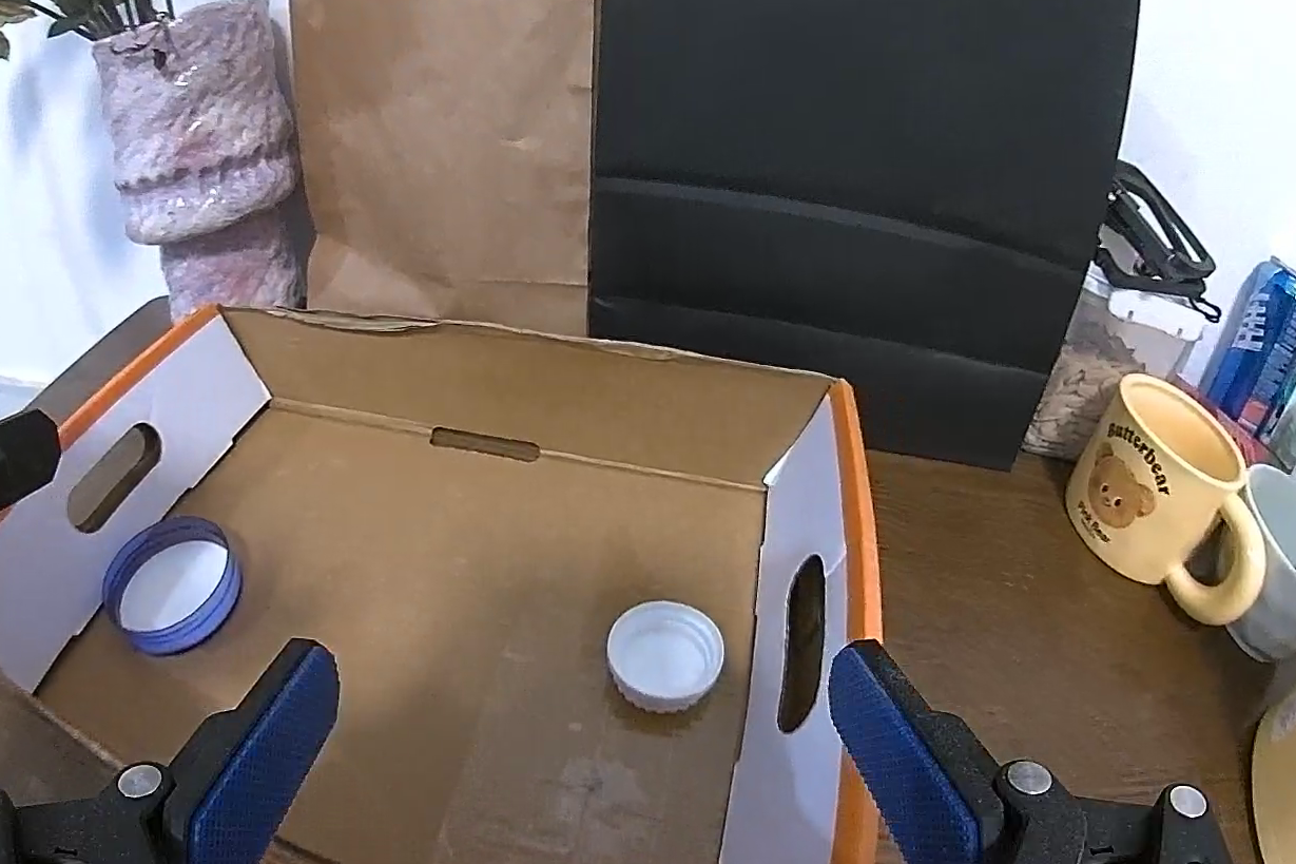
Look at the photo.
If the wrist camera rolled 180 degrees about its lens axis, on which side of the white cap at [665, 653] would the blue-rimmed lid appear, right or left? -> Right.
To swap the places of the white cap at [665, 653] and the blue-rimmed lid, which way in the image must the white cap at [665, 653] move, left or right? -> Left.
